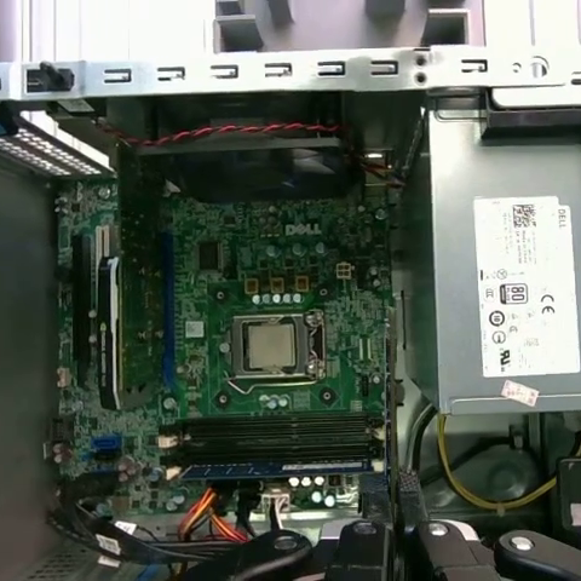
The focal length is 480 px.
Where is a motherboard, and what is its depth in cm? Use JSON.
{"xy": [223, 344], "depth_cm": 34.1}
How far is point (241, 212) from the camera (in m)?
0.35
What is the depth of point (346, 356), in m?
0.35
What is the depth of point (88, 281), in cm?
33.9
